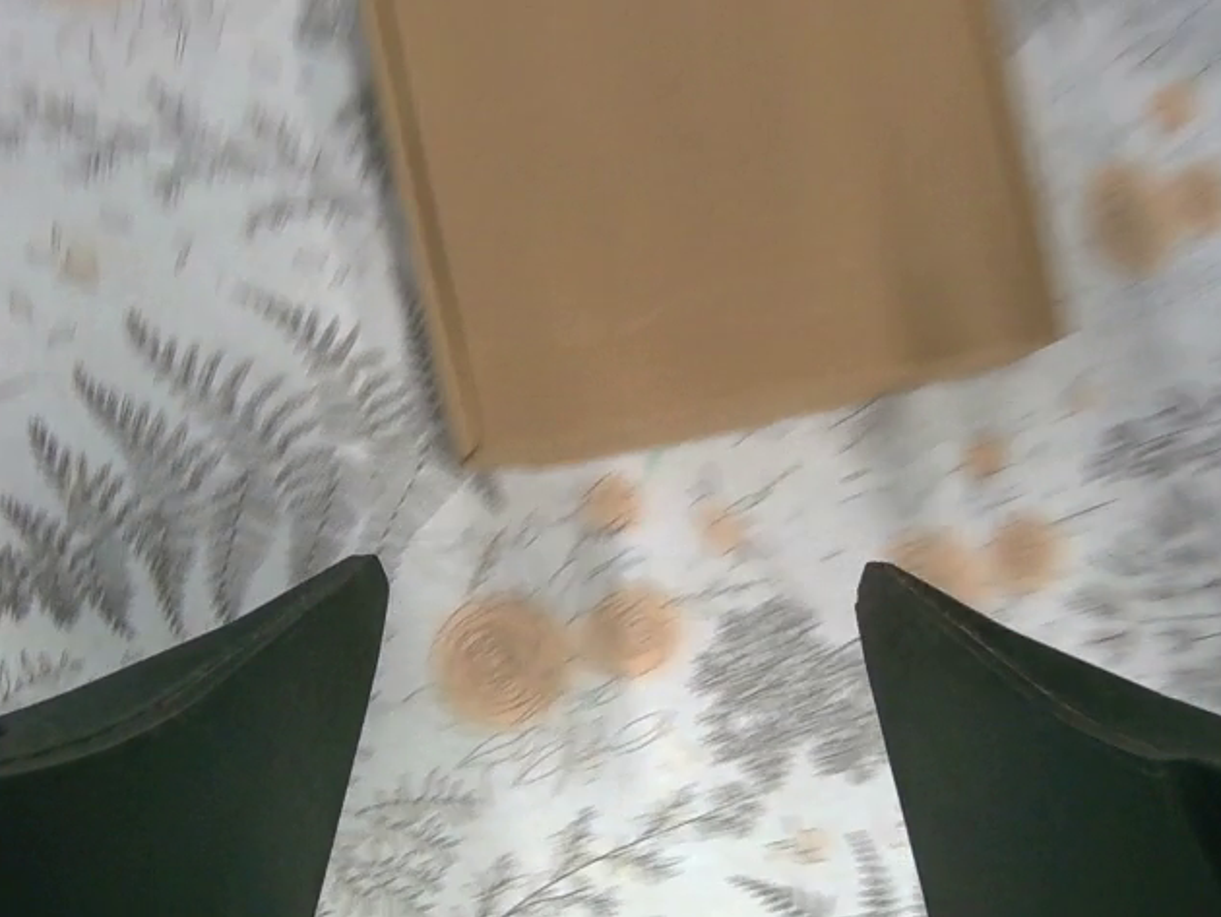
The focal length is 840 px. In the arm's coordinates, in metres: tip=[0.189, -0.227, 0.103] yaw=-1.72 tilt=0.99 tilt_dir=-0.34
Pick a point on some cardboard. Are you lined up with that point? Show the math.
Cardboard: pixel (716, 192)
Spot straight below the gripper: (535, 564)
Gap right in the image ≈ 0.047 m
Gap up in the image ≈ 0.107 m
Image right, in the arm's axes = (cos(yaw), sin(yaw)) = (cos(-1.72), sin(-1.72)) = (-0.149, -0.989)
Image up, in the arm's axes = (-sin(yaw), cos(yaw)) = (0.989, -0.149)
Move = gap right × image right + gap up × image up = 0.047 × (-0.149, -0.989) + 0.107 × (0.989, -0.149) = (0.099, -0.062) m
New position = tip + move = (0.189, -0.227) + (0.099, -0.062) = (0.288, -0.289) m
Length of the move = √(0.099² + (-0.062)²) = 0.117 m
Lined up (within 0.02 m)? 0.117 ≥ 0.02, so no
